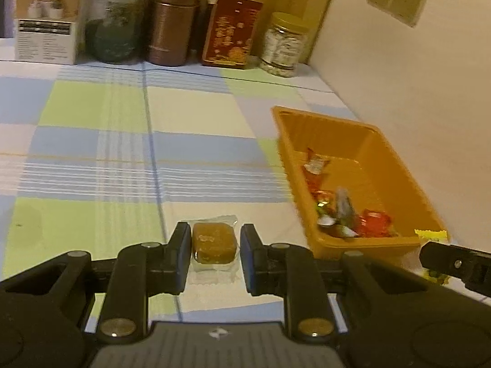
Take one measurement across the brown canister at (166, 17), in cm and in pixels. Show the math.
True size ≈ 9.5 cm
Edges: (148, 14), (193, 23)
Size in the image = sqrt((193 - 148)^2 + (23 - 14)^2) = 46 px
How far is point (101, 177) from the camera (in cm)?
41.1
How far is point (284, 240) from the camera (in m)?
0.395
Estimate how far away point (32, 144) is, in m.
0.422
